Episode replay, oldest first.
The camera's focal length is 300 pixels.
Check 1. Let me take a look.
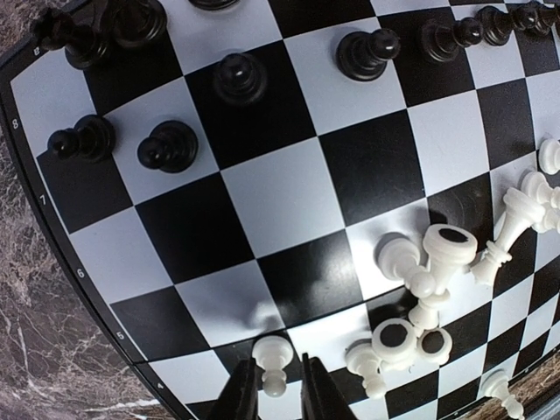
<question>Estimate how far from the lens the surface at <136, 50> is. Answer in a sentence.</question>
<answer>It's about 8 cm away.</answer>
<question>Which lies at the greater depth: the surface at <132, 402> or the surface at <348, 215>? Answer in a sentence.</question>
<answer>It would be the surface at <132, 402>.</answer>
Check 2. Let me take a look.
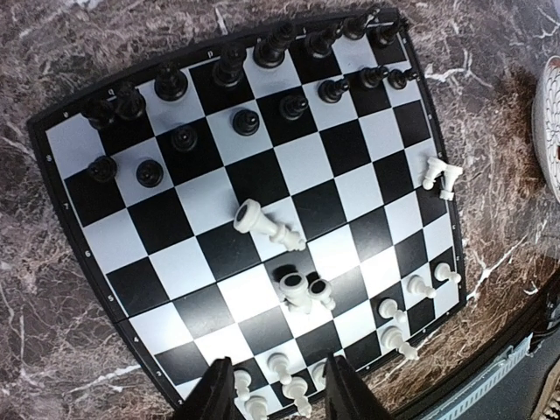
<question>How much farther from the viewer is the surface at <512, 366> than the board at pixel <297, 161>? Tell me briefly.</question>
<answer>By about 16 cm.</answer>
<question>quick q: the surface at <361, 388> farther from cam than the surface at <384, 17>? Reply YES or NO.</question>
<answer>NO.</answer>
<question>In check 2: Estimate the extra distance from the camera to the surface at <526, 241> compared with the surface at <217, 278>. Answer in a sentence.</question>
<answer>The surface at <526, 241> is farther by 11 cm.</answer>
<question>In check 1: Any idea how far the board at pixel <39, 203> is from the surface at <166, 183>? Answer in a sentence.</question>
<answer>They're about 5 cm apart.</answer>
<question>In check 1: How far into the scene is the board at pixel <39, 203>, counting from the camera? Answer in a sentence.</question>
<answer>It's 9 cm away.</answer>
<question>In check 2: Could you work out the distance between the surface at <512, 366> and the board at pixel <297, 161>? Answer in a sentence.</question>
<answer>The distance is about 50 cm.</answer>
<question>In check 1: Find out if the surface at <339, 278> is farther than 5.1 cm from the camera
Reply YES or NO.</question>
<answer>YES.</answer>
